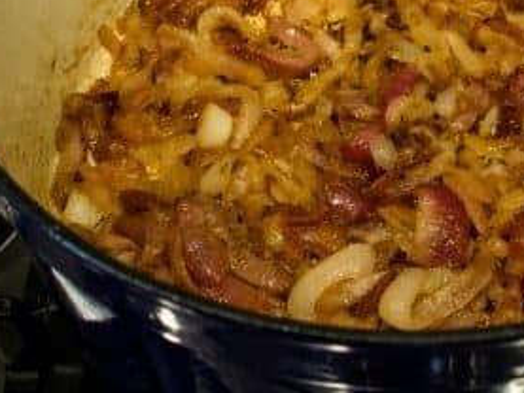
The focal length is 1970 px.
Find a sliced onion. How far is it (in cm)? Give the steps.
Pixel: (330, 276)
Edges: (288, 310), (371, 246)
Size in the image = √((371 - 288)² + (310 - 246)²) = 105 px
Real size ≈ 3.0 cm
Distance = focal length · real size / size in the image = 1970 · 3.0 / 105 = 56.3 cm
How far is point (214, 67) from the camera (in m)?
0.630
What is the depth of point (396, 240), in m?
0.574
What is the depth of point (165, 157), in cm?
60.6
